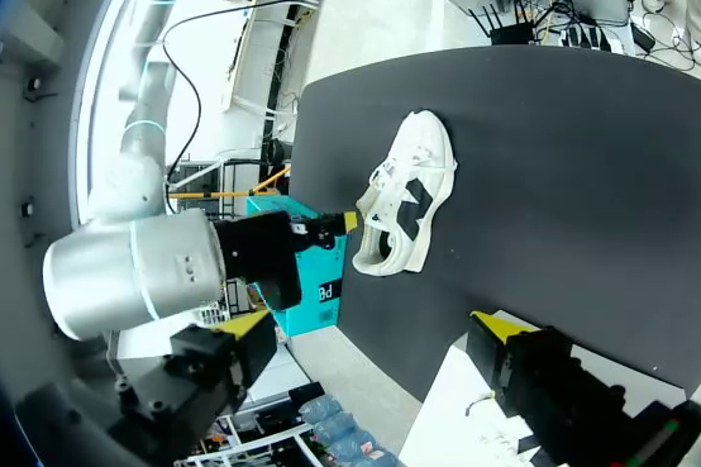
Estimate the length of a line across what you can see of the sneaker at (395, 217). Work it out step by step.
Actual size ≈ 27.8 cm
Opposite edges: (374, 275), (435, 115)
Size in the image = √((435 - 374)² + (275 - 115)²) = 171 px
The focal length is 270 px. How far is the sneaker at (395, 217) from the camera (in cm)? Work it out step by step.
Depth = focal length · actual size / size in the image = 270 · 27.8 / 171 = 43.9 cm
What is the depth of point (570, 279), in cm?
27.5
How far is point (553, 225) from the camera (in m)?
0.29
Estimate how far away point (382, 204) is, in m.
0.41
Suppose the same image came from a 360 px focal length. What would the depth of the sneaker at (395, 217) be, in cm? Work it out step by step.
Depth = focal length · actual size / size in the image = 360 · 27.8 / 171 = 58.5 cm
